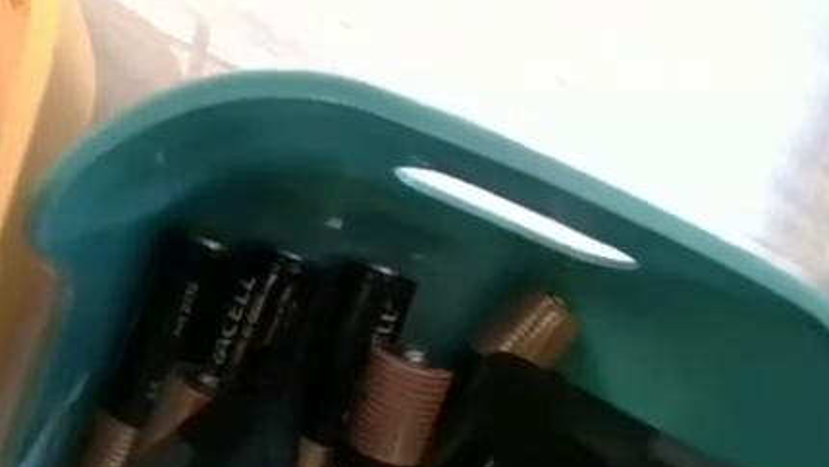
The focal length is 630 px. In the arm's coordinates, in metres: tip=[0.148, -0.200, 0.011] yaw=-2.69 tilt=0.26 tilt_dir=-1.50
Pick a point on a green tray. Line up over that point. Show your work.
Green tray: at (725, 354)
Going straight down, the gripper lands at: (398, 386)
Offset right in the image ≈ 0.040 m
Offset up in the image ≈ 0.012 m
Image right, in the arm's axes = (cos(yaw), sin(yaw)) = (cos(-2.69), sin(-2.69)) = (-0.900, -0.436)
Image up, in the arm's axes = (-sin(yaw), cos(yaw)) = (0.436, -0.900)
Move = offset right · image right + offset up · image up = 0.040 · (-0.900, -0.436) + 0.012 · (0.436, -0.900) = (-0.031, -0.028) m
New position = tip + move = (0.148, -0.200) + (-0.031, -0.028) = (0.117, -0.228) m
Distance to move = √((-0.031)² + (-0.028)²) = 0.042 m
Lined up before the move (within 0.02 m)? 0.042 ≥ 0.02, so no
